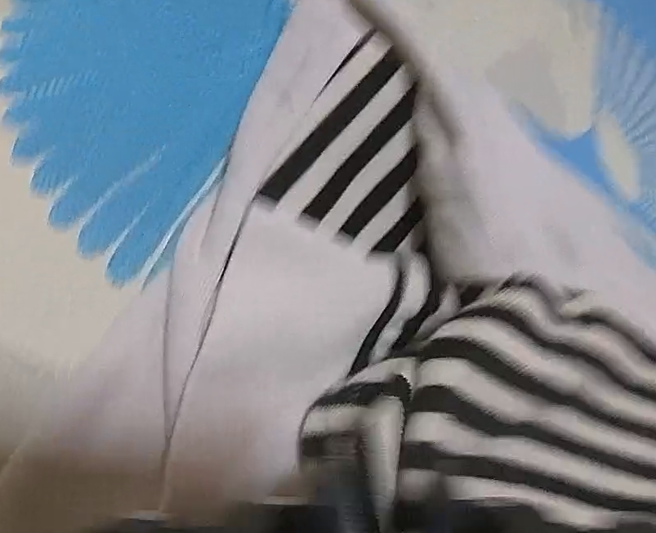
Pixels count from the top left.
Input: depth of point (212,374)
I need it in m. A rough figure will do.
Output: 0.16 meters
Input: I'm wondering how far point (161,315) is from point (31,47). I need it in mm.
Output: 103 millimeters
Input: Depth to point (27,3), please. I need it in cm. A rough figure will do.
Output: 18 centimeters
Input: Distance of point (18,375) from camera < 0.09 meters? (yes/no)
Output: no
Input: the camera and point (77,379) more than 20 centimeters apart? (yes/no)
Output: no
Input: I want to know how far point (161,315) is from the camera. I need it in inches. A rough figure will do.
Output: 7 inches
